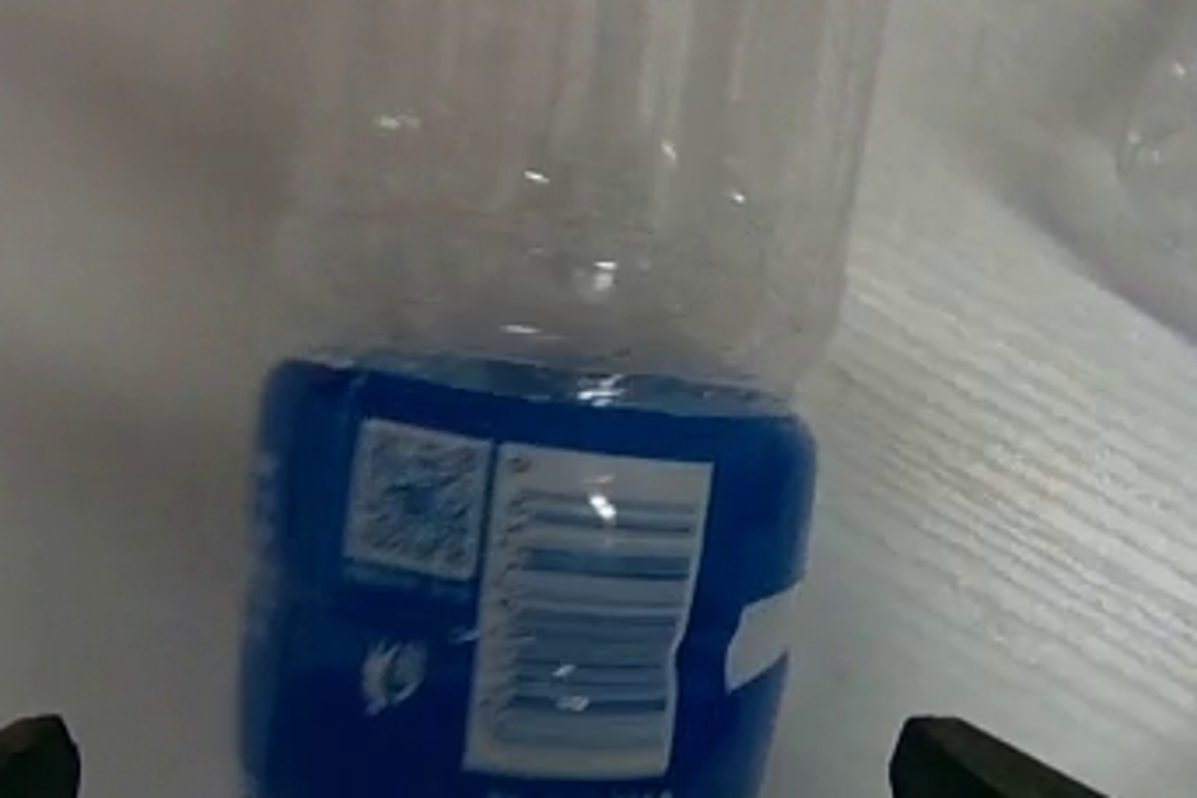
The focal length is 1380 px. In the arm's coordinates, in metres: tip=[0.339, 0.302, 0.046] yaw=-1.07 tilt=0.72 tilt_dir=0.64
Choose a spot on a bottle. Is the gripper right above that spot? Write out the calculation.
Bottle: pixel (561, 250)
Where the gripper would land: (477, 754)
Gap right in the image ~ 0.005 m
Gap up in the image ~ 0.058 m
Image right, in the arm's axes = (cos(yaw), sin(yaw)) = (cos(-1.07), sin(-1.07)) = (0.480, -0.877)
Image up, in the arm's axes = (-sin(yaw), cos(yaw)) = (0.877, 0.480)
Move = gap right * image right + gap up * image up = 0.005 * (0.480, -0.877) + 0.058 * (0.877, 0.480) = (0.053, 0.023) m
Goal = tip + move = (0.339, 0.302) + (0.053, 0.023) = (0.392, 0.325) m
Distance to move = sqrt(0.053**2 + 0.023**2) = 0.058 m
Lined up (within 0.02 m)? 0.058 >= 0.02, so no
